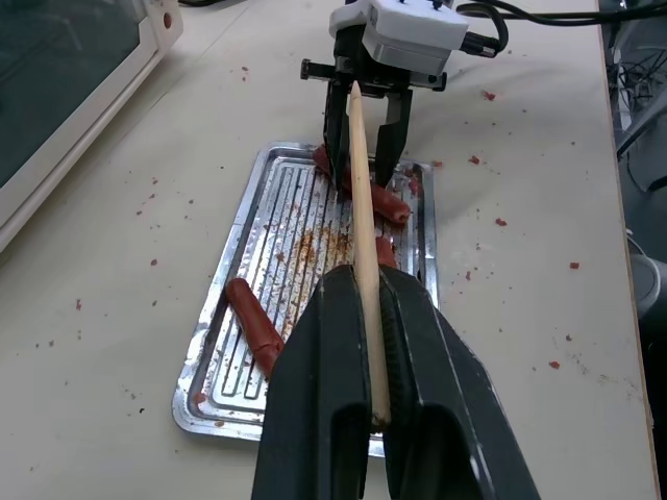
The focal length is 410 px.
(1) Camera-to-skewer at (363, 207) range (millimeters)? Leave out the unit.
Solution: 109
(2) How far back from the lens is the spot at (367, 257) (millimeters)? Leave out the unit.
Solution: 90
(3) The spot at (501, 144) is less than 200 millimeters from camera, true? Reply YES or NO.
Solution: NO
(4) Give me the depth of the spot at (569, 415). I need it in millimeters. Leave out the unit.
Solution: 218
